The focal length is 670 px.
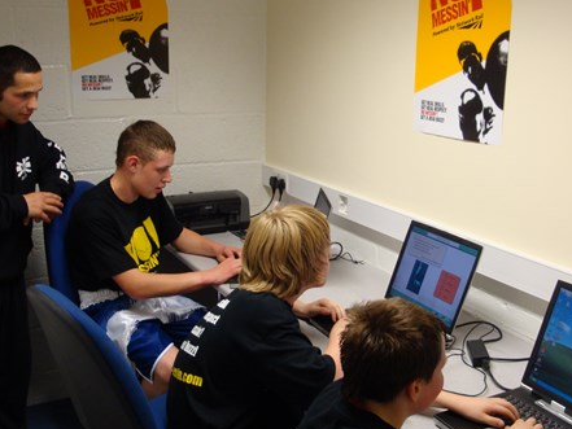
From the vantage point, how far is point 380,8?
97.3 inches

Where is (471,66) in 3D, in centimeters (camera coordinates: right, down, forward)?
(58, -46, 210)

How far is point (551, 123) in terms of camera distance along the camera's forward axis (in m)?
1.87

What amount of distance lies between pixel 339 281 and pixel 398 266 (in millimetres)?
338

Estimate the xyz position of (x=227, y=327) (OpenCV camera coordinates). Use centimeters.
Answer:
(-14, 27, 158)

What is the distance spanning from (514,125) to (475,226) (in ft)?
1.18

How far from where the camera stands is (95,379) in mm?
1579

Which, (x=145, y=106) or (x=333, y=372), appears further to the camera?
(x=145, y=106)

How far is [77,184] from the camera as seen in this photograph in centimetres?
245

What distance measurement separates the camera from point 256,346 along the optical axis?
5.06ft

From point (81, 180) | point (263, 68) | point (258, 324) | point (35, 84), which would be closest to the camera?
point (258, 324)

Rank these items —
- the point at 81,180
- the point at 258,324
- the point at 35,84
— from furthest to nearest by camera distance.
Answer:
1. the point at 81,180
2. the point at 35,84
3. the point at 258,324

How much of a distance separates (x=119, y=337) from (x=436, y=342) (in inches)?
51.3

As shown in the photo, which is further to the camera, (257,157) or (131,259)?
(257,157)

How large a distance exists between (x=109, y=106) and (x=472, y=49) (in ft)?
5.17

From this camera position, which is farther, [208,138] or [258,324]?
[208,138]

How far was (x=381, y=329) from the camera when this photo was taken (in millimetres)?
1204

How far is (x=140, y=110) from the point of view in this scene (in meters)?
2.99

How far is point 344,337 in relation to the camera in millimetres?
1249

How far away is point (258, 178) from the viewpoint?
3.35m

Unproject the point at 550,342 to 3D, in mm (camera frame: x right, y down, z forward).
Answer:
(642, 311, 1584)

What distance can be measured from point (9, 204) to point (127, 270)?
42 centimetres

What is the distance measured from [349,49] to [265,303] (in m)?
1.44
